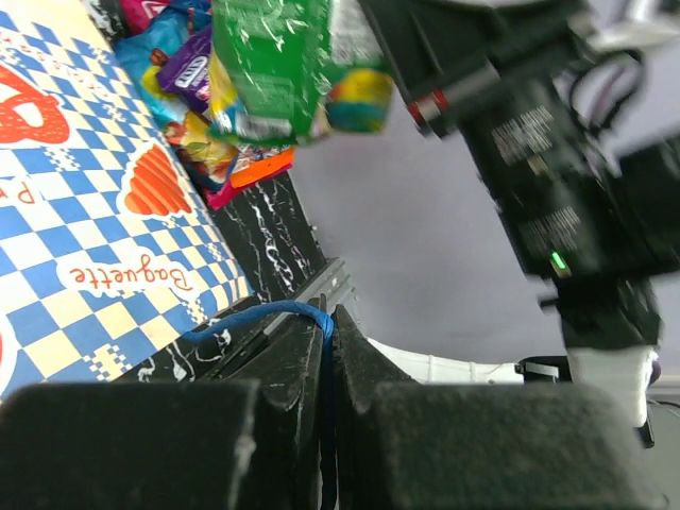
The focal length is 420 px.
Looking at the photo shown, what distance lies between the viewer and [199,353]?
0.49 meters

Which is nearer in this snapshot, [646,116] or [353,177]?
[646,116]

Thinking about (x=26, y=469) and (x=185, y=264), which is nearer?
(x=26, y=469)

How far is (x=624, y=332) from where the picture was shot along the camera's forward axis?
24.7cm

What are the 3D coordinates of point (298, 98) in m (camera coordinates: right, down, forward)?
(-0.021, -0.100, 0.260)

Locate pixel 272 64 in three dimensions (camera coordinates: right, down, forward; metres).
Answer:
(-0.036, -0.115, 0.247)

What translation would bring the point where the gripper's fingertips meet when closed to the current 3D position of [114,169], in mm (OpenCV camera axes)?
(-99, -60, 42)

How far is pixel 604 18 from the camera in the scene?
473 mm

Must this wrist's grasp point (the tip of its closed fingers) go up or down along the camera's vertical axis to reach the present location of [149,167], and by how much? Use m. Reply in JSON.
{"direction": "up", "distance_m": 0.066}

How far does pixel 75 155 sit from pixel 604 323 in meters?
0.30

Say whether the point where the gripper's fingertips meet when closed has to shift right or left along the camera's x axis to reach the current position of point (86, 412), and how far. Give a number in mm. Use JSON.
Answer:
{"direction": "left", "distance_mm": 17}

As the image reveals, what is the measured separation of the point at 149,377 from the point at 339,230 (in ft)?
1.41

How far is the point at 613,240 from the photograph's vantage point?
224 millimetres

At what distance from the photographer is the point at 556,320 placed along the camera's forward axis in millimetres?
671

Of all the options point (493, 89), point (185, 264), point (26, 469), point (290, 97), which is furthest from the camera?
point (290, 97)

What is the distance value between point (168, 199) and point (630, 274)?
0.25 meters

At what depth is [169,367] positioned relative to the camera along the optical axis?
449mm

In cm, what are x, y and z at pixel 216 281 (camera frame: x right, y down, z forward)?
(-5.7, 1.1, 20.6)

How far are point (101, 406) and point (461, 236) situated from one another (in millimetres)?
681

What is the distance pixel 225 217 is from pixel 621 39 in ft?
1.50

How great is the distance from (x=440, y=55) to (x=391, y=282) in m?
0.56

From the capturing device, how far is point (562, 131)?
22.3 centimetres

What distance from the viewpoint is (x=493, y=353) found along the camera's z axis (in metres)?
0.75

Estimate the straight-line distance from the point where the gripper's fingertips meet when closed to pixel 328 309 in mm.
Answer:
585

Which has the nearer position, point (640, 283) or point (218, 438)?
point (218, 438)

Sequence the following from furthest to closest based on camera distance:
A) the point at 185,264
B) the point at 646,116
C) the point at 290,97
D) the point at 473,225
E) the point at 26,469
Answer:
the point at 473,225, the point at 646,116, the point at 290,97, the point at 185,264, the point at 26,469

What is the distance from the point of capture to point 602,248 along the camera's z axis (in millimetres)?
224
